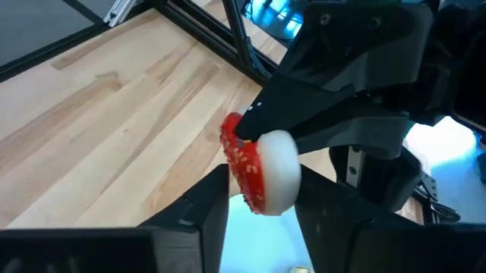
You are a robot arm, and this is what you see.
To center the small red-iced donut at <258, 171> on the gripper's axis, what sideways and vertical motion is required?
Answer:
0.5 cm to the left, 1.2 cm up
